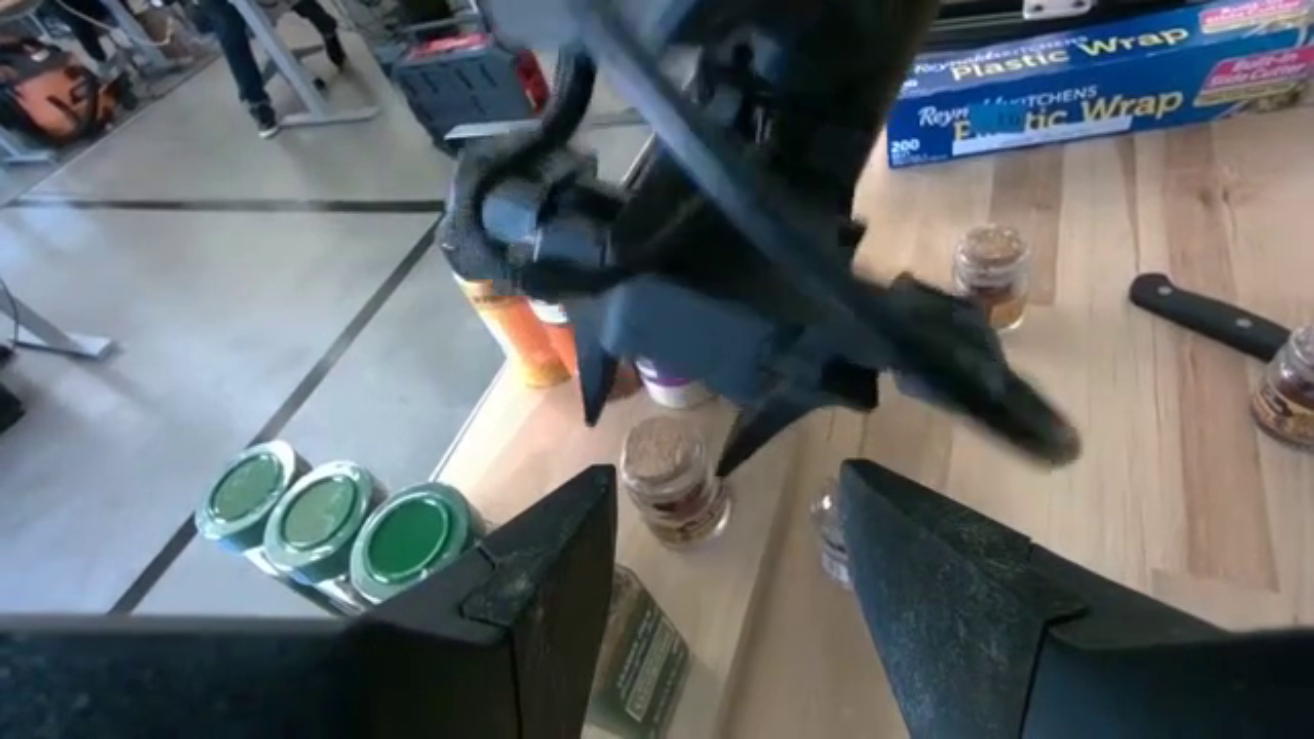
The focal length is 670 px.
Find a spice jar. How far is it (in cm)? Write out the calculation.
Pixel: (682, 499)
Opposite edges: (632, 500), (706, 464)
Size in pixels = √((706 − 632)² + (500 − 464)²) = 82 px
Actual size ≈ 3.5 cm
Distance = focal length × actual size / size in pixels = 670 × 3.5 / 82 = 28.6 cm
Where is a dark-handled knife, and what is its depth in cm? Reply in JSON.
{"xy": [1202, 315], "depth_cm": 35.2}
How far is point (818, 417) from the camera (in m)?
0.389
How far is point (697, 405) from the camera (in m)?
0.360
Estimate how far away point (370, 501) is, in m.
0.239
